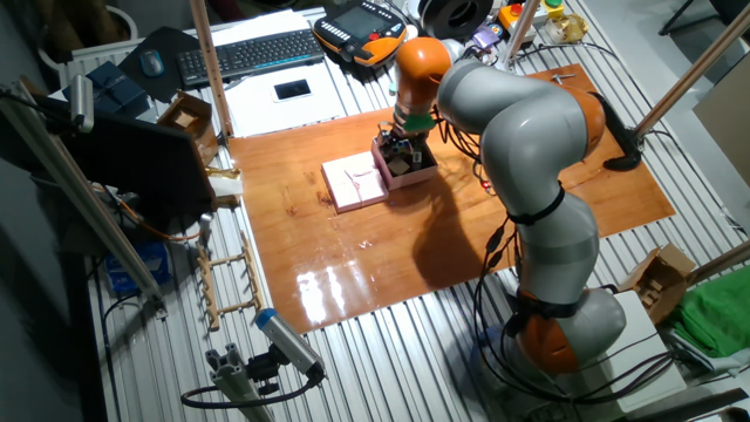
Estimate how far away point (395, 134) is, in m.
1.427
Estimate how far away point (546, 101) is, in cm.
86.2
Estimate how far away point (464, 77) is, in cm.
100.1
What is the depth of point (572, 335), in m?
0.941
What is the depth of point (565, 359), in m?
0.950
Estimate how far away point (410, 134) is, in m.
1.395
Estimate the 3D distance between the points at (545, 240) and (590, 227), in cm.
7.8
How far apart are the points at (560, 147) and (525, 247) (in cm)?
20.4
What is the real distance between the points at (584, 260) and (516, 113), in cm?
28.2
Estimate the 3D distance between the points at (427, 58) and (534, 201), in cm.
42.4
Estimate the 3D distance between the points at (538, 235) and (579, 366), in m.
0.259
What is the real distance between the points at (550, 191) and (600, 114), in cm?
15.2
